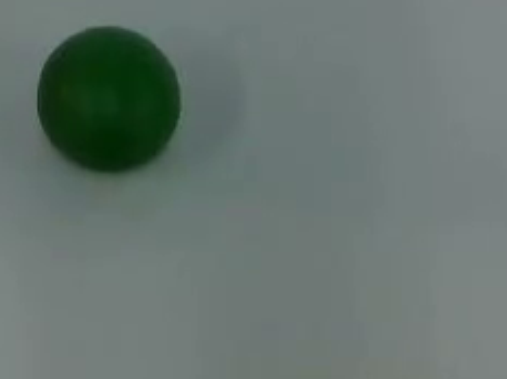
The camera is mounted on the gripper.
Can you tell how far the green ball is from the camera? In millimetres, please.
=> 395
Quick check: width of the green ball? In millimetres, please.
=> 42
